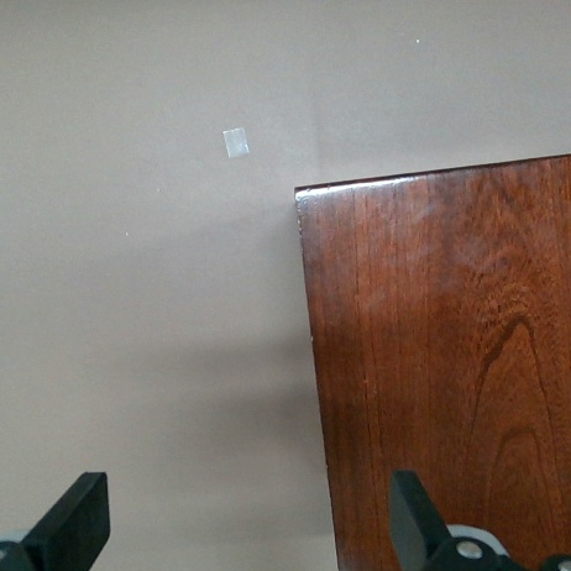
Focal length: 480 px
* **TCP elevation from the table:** 40.8 cm.
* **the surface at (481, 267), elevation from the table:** 20.6 cm.
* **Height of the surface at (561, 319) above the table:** 20.6 cm.
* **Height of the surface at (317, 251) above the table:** 20.6 cm.
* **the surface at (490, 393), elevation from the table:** 20.7 cm.
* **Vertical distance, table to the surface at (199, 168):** 0.0 cm.
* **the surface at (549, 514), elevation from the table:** 20.7 cm.
